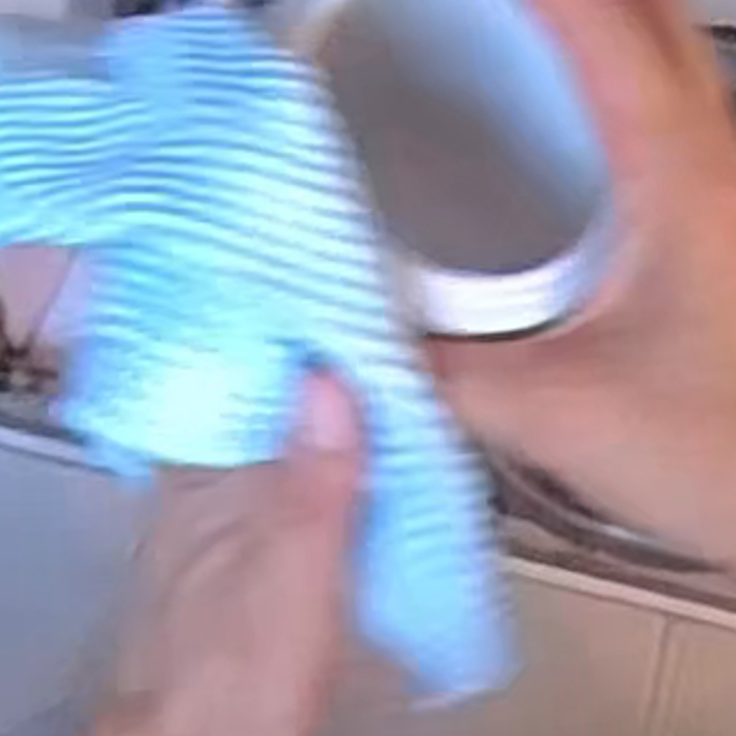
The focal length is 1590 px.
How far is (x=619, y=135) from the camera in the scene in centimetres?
33.5

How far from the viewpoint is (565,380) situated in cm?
33.2

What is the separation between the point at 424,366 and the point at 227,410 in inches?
1.65

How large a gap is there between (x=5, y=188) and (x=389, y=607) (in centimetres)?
12.8

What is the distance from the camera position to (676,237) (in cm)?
33.0

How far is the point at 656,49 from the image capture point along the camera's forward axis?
0.344 meters

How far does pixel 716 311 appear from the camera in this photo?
0.328 metres

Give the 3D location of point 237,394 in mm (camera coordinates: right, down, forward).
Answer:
(-27, 5, 332)

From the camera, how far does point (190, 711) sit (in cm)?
35.2

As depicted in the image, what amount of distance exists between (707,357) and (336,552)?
0.294 ft

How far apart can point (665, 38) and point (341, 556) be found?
0.444 ft

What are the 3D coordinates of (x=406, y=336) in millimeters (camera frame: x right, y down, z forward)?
(8, -6, 320)

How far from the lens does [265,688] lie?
35.3 cm

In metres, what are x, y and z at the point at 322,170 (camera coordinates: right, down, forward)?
(-0.009, -0.039, 0.312)

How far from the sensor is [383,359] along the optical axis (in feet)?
1.045

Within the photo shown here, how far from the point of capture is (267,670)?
0.352 meters

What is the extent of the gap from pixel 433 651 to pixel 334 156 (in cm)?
12.9
